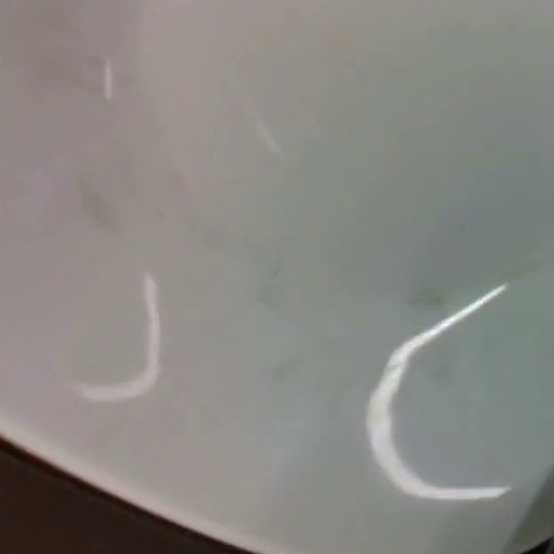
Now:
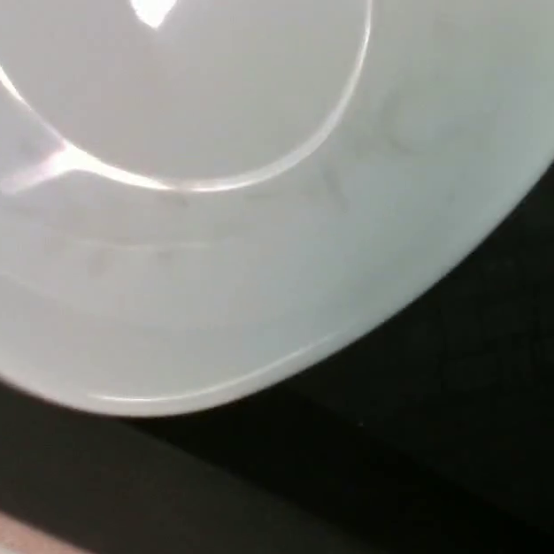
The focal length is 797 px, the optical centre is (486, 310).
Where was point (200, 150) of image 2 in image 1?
[342, 219]
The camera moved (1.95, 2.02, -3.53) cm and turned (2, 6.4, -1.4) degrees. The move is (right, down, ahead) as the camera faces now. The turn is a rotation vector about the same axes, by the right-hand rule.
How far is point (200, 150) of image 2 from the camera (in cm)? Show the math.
Match in image 1: (342, 219)
Lens distortion: small
With the camera's turn undone = (342, 219) rotated by (-2, -6.4, 1.4) degrees = (250, 240)
Parallax in y = 240 − 150 = 90 px
Pixels from centre = 240 − 310 = -70 px
Depth = (focal length × move down − pixels from centre × move ahead) ÷ parallax = (797 × 2.02 − (-70) × (-3.53)) ÷ 90 = (1609.94 − 247.1) ÷ 90 = 1362.84 ÷ 90 = 15.1 cm
